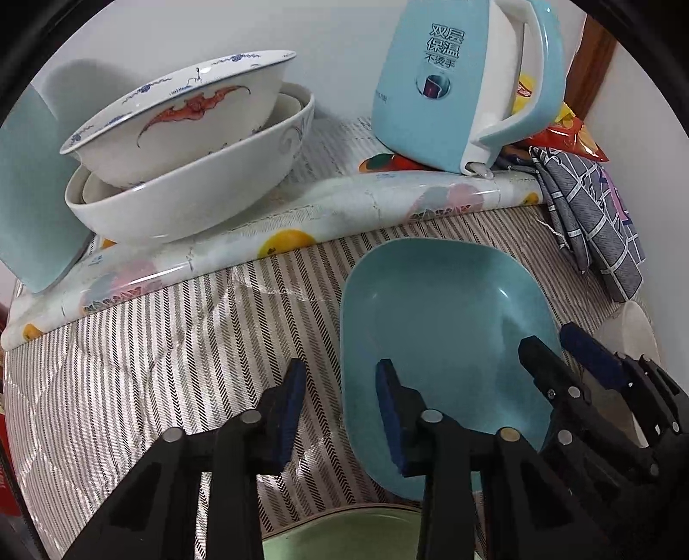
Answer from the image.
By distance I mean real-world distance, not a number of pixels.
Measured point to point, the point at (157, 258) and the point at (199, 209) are 5.2 cm apart.
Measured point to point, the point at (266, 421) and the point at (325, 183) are 17.0 cm apart.
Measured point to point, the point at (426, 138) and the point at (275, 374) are 22.3 cm apart.
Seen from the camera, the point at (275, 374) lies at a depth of 13.6 cm.
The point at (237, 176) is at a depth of 11.5 cm.
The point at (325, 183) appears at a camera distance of 18.8 cm.
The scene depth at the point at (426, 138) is 19.6 cm.
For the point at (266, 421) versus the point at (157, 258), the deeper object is the point at (157, 258).
